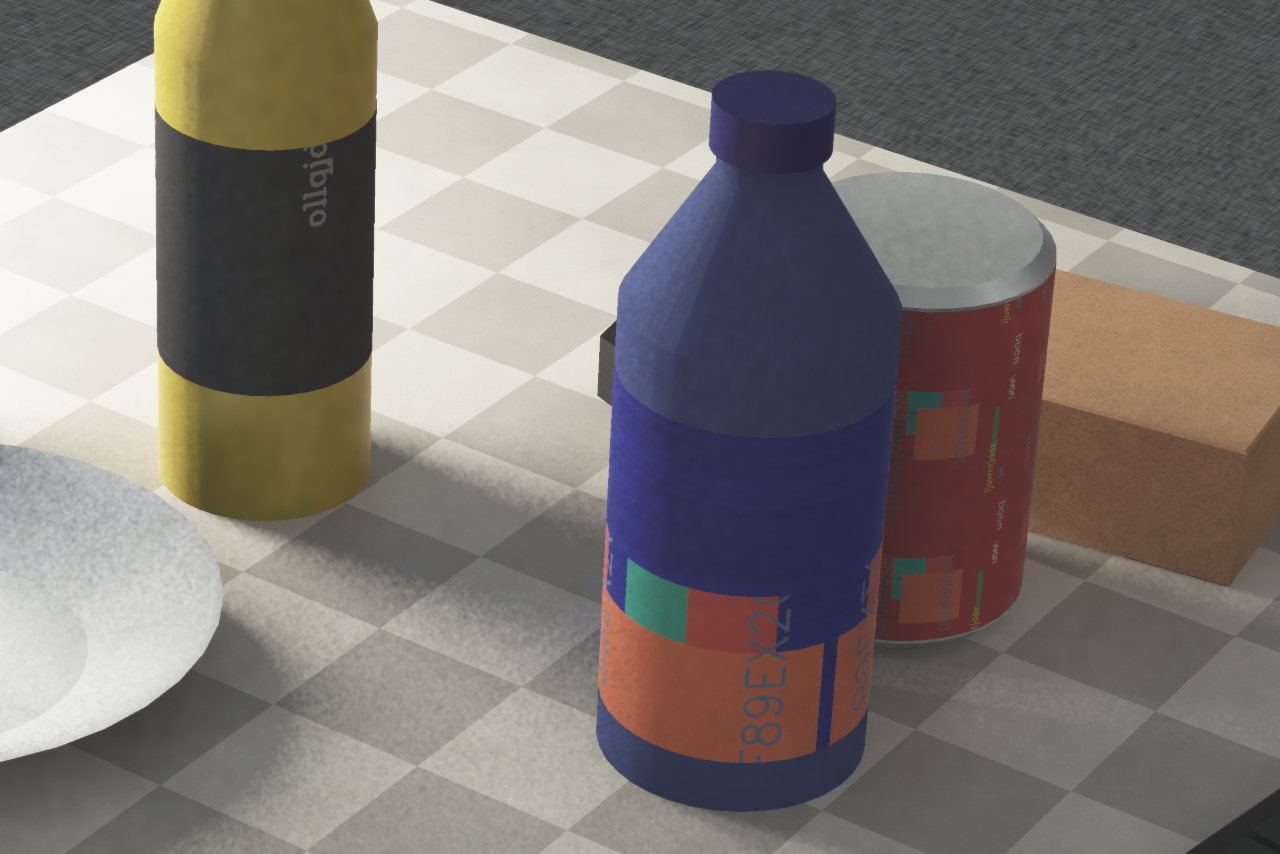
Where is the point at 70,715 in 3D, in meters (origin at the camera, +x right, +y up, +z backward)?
(-0.145, -0.073, -1.107)

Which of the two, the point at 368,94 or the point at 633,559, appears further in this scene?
the point at 368,94

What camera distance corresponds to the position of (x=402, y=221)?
137.4cm

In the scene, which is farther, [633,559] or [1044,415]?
[1044,415]

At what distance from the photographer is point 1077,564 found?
1213 millimetres

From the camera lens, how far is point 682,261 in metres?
1.047

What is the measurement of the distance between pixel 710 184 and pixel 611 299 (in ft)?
0.950

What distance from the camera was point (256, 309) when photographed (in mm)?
1179

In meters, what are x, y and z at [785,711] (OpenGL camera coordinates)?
(0.036, -0.071, -1.088)

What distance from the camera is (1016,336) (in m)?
1.130

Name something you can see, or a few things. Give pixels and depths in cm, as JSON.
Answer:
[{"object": "box", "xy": [1157, 430], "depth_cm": 119.3}]

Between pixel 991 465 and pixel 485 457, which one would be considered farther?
pixel 485 457

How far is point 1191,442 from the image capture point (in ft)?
3.904

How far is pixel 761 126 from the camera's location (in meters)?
1.028

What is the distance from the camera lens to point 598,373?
127.8 cm

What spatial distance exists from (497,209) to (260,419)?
0.208 meters

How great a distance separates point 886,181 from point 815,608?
14.5cm

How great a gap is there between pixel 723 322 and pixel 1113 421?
0.640ft
